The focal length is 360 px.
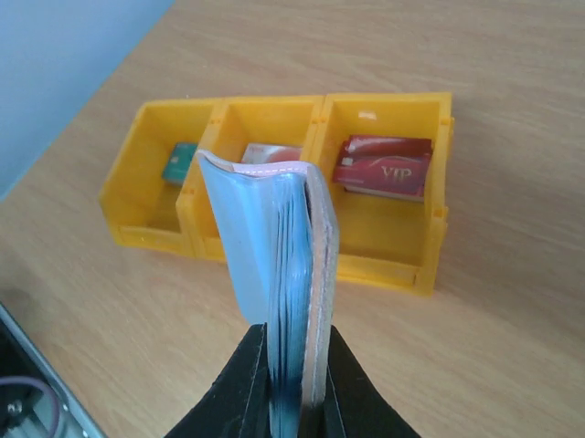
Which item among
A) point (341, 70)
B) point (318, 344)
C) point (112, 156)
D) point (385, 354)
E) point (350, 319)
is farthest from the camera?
point (112, 156)

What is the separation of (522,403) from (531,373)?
24 mm

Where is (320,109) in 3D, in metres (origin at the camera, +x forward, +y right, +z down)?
(0.359, 0.030, -0.107)

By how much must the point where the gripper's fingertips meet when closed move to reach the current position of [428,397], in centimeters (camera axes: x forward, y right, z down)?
(20.2, 11.5, 11.8)

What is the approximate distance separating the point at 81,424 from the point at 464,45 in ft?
2.027

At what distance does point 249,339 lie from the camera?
3.15 inches

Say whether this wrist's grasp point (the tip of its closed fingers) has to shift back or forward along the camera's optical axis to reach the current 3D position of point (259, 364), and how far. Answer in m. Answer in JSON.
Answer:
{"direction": "back", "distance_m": 0.026}

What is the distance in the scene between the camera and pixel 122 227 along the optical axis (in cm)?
42.0

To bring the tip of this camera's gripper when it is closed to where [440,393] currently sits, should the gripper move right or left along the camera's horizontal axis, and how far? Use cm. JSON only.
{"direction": "right", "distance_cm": 12.4}

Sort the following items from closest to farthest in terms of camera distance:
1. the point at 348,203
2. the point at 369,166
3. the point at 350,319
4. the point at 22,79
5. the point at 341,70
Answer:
the point at 350,319
the point at 369,166
the point at 348,203
the point at 341,70
the point at 22,79

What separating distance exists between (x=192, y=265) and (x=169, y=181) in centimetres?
12.3

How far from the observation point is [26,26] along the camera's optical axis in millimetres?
578

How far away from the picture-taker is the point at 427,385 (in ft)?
0.987

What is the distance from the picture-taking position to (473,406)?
28.5 centimetres

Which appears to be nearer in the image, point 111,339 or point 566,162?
point 566,162

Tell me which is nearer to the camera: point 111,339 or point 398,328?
point 398,328

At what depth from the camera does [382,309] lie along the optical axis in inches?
13.27

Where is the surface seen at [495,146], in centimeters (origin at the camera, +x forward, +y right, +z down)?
(36.9, 21.3, -7.3)

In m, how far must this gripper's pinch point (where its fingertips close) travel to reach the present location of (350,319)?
0.262

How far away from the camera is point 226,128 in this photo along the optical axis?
0.400 m

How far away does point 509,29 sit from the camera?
425 mm

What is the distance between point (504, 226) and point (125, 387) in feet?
1.376

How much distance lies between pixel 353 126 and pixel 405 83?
0.116 metres

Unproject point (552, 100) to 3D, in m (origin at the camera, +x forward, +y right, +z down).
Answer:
(0.372, 0.275, -0.121)

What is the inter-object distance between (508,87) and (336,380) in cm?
44.0

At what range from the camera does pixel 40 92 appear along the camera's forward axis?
0.630m
